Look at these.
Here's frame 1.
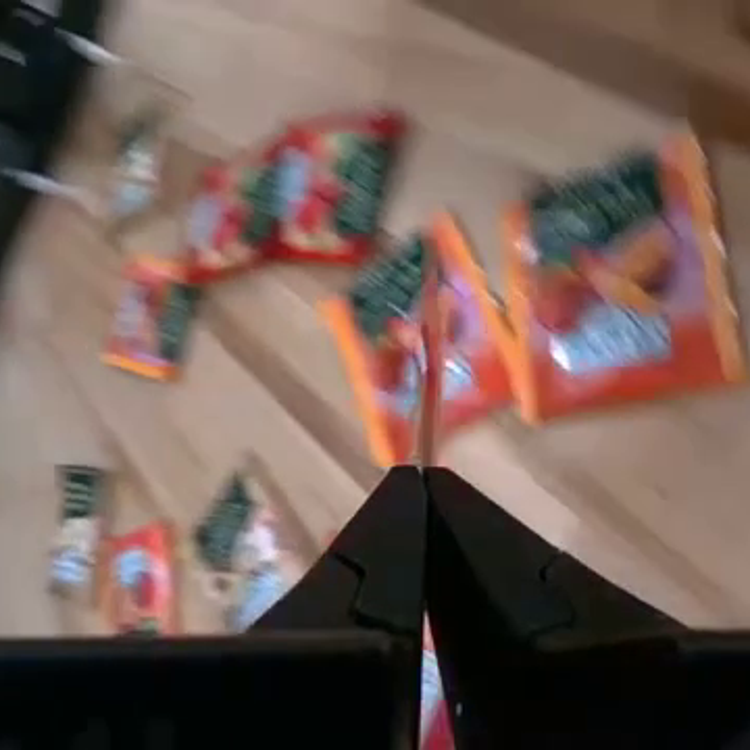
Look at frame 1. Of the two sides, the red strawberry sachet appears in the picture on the right.
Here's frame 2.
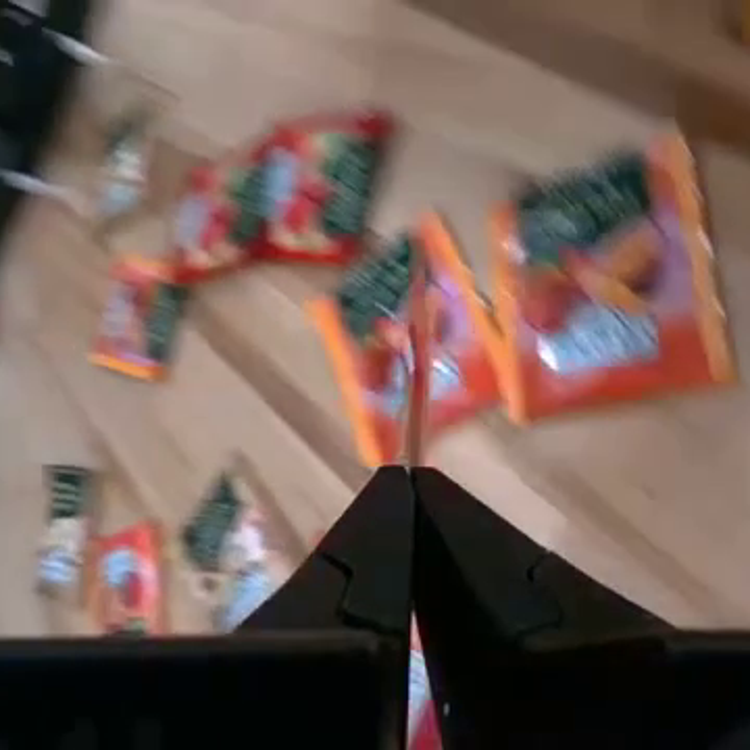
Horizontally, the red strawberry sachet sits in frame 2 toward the right.
